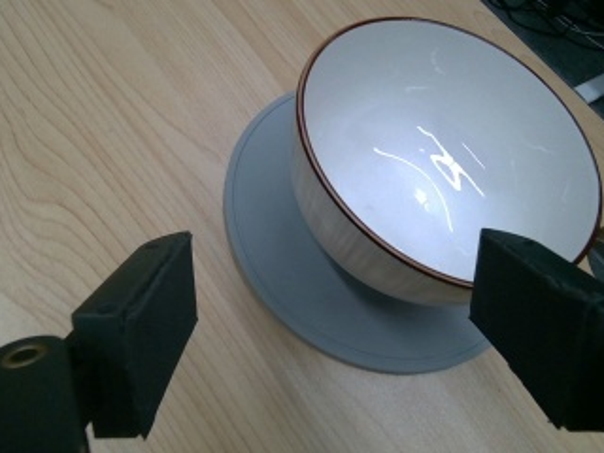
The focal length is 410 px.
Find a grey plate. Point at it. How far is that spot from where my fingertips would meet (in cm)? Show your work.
Where the fingertips would meet: pixel (333, 250), depth ~ 11.2 cm
Grey plate: pixel (280, 255), depth ~ 18.0 cm
Forward = object depth - fingertip depth = 18.0 - 11.2 = 6.8 cm
Right of the fingertips ~ -1.8 cm
Down from the fingertips ~ 0.6 cm
Total distance = sqrt(forward**2 + right**2 + down**2) = sqrt(6.8**2 + (-1.8)**2 + 0.6**2) = 7.1 cm
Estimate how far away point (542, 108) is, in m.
0.161
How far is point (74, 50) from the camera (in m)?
0.208
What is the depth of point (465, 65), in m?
0.164
